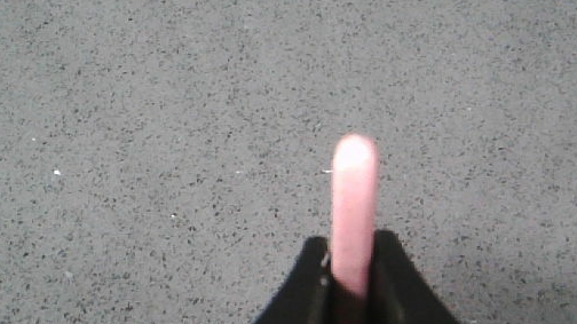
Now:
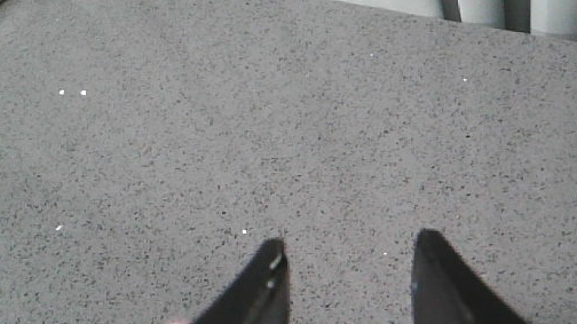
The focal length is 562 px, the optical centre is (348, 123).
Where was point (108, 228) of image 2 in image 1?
out of view
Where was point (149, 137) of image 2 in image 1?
out of view
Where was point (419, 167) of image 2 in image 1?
[77, 54]
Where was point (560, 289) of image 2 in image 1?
[199, 142]
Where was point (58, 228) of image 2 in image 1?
out of view
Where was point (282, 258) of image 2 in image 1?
on the gripper
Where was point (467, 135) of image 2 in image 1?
[129, 19]
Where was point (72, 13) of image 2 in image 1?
out of view
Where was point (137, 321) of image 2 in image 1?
out of view
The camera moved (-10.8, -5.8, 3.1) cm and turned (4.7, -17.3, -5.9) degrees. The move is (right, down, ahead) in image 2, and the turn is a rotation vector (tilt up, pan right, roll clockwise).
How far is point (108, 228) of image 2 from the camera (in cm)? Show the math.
Match in image 1: out of view, so can't triangulate
Estimated depth ≈ 43.4 cm
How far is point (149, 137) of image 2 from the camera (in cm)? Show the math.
Match in image 1: out of view, so can't triangulate
Estimated depth ≈ 48.6 cm
